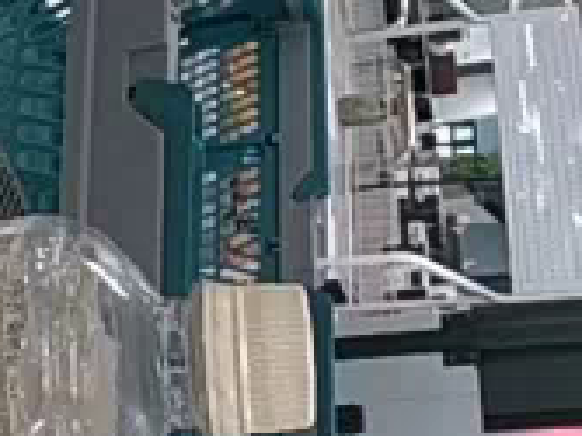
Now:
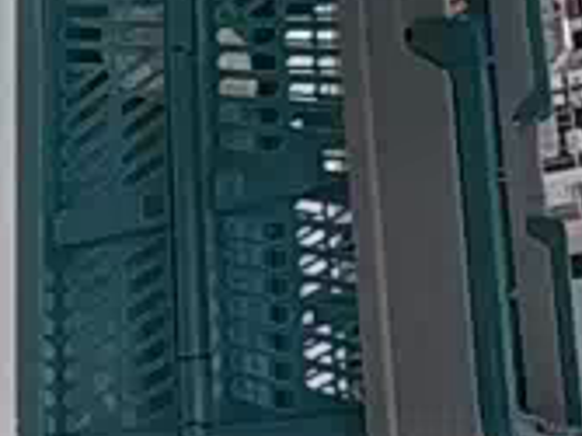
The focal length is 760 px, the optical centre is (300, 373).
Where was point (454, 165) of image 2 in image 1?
[159, 221]
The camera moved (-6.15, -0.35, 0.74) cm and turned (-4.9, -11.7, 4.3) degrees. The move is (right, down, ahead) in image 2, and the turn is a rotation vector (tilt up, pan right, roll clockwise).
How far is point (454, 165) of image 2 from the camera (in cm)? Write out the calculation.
In image 1: (159, 221)
Lens distortion: small
With the camera's turn undone = (159, 221) rotated by (4.9, 11.7, -4.3) degrees = (301, 161)
Disparity in x = 301 − 454 = -153 px
Pixels from centre = 301 − 300 = 1 px
Depth = (focal length × move right − pixels from centre × move ahead) / disparity = (760 × (-6.15) − 1 × 0.74) / (-153) = (-4674 − 0.74) / (-153) = -4674.74 / (-153) = 30.6 cm
